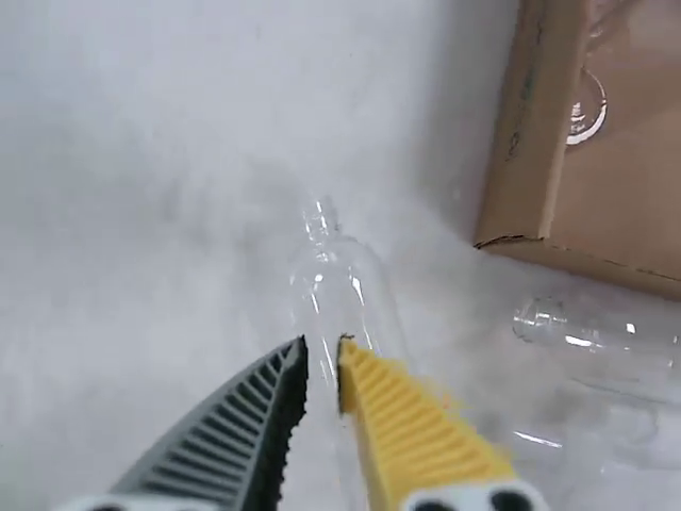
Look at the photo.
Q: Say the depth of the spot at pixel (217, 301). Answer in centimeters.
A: In camera coordinates, the spot at pixel (217, 301) has a depth of 19.9 centimeters.
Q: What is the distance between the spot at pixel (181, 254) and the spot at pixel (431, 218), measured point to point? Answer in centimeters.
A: Straight-line distance, the spot at pixel (181, 254) to the spot at pixel (431, 218): 11.0 centimeters.
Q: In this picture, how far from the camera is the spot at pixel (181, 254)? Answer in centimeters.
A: The camera is separated from the spot at pixel (181, 254) by 19.8 centimeters.
